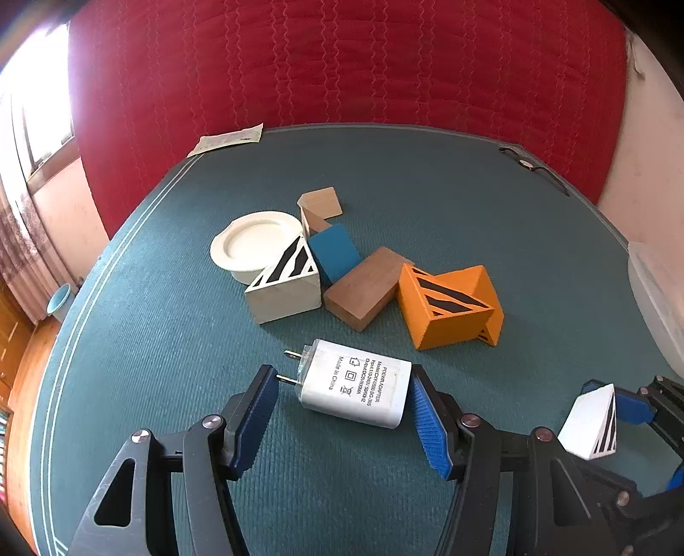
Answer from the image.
> Is the paper slip located at (226,139) less than 70 centimetres from the camera?
yes
> What's the distance from my viewpoint to the brown block located at (364,288)?
15.2 centimetres
> Along the viewing direction, how far away is the tan block located at (321,205)?
22.0 centimetres
